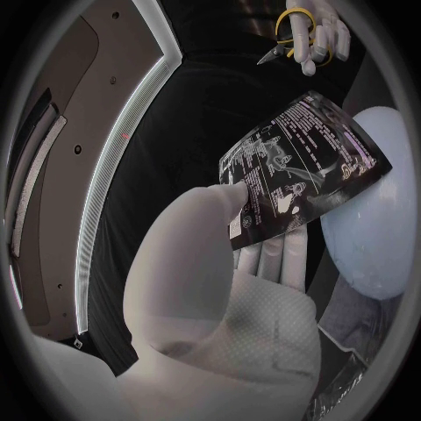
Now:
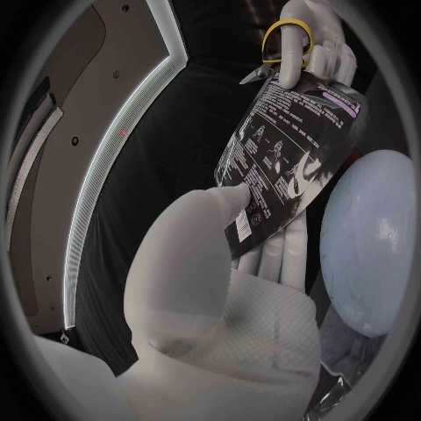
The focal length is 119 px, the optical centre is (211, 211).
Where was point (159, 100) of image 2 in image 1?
[157, 100]
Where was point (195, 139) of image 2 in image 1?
[195, 133]
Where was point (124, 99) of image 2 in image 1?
[122, 104]
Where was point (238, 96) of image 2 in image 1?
[235, 86]
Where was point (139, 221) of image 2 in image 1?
[147, 220]
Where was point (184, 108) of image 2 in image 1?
[183, 105]
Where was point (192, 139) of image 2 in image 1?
[193, 134]
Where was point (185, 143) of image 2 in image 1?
[186, 139]
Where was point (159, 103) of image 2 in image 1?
[157, 104]
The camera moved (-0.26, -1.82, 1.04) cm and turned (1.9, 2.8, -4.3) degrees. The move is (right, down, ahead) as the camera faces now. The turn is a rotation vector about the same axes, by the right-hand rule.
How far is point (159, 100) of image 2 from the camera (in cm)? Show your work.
In image 1: (157, 100)
Lens distortion: too large to triangulate
Estimated depth ≈ 101.3 cm
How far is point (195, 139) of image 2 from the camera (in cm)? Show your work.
In image 1: (195, 133)
Lens distortion: too large to triangulate
Estimated depth ≈ 79.2 cm
